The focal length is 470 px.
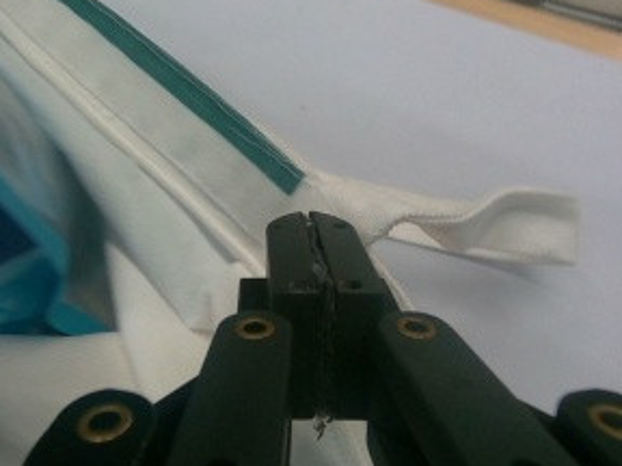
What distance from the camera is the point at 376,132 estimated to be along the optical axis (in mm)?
245

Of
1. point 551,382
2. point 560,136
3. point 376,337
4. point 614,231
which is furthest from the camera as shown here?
point 560,136

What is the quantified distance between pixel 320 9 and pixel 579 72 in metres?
0.161

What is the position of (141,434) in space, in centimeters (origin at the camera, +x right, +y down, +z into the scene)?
(-2.0, 2.3, 5.3)

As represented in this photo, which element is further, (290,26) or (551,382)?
(290,26)

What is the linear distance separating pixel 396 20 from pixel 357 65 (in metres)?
0.054

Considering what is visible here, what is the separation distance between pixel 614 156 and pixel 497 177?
0.057 metres

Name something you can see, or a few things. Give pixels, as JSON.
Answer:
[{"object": "strap", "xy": [478, 227]}]

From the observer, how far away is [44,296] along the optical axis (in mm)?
127

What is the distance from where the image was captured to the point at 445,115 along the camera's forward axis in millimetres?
252

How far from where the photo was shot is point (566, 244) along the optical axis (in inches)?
7.91

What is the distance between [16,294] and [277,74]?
0.655 feet

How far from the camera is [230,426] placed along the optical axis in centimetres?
5.4

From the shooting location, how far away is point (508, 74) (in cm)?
27.0

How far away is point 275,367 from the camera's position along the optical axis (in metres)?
0.064

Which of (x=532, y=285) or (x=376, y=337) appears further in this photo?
(x=532, y=285)

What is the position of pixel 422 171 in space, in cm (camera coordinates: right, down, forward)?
(5.2, -2.9, 23.0)

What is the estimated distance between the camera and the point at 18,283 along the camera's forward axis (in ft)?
0.388
